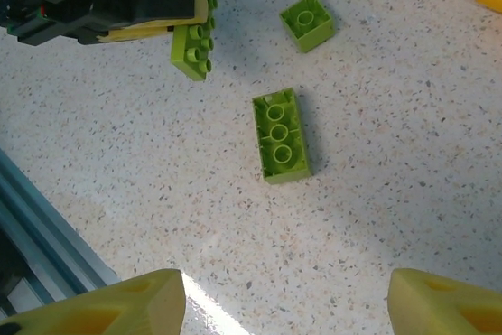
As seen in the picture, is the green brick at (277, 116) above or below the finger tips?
Above
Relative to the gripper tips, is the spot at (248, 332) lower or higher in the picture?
Lower
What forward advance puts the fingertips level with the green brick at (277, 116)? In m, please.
0.18 meters
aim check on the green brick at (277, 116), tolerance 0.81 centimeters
No
